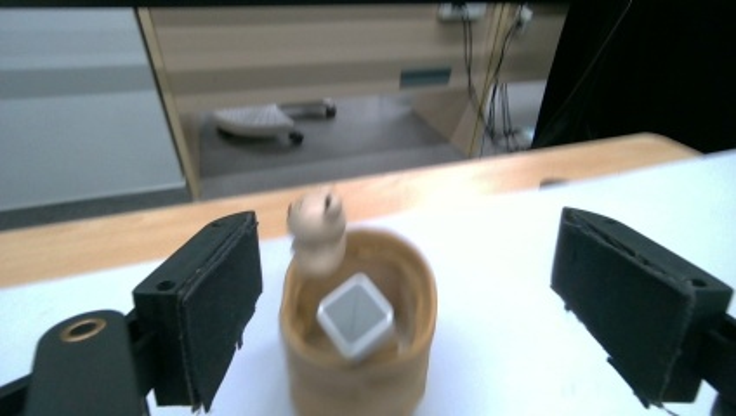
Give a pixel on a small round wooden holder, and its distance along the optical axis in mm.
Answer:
[356, 383], 139 mm

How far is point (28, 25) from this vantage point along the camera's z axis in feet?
3.060

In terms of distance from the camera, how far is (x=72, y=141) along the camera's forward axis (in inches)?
44.07

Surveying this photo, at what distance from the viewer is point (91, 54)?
1009 millimetres

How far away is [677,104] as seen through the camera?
3.786ft

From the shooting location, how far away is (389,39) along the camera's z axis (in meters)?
1.290

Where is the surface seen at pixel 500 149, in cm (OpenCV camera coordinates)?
(61.9, -27.4, 175.9)

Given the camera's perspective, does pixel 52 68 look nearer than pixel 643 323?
No

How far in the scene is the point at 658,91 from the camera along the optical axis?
118.7 centimetres

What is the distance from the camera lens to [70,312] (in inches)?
9.28

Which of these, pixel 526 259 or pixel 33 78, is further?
pixel 33 78

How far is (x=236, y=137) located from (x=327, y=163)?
1.608 ft

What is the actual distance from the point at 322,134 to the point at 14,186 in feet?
3.762

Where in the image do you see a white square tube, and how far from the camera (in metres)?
(354, 323), 0.124 metres

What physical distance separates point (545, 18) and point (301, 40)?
3.104ft

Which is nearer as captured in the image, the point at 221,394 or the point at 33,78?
the point at 221,394

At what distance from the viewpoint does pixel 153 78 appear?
1.102 metres

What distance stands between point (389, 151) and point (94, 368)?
5.603ft

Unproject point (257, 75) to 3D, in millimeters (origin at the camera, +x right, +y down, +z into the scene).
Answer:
(-357, -431, 1215)
